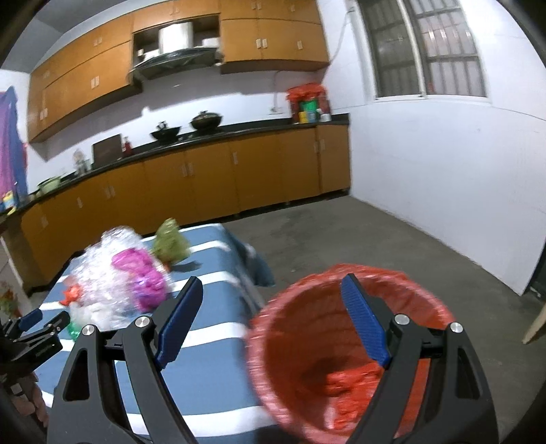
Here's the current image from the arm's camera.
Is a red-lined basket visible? Yes.
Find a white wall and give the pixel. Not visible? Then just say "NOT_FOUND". x=444, y=188
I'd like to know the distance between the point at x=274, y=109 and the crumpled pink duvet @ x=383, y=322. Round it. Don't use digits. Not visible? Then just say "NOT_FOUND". NOT_FOUND
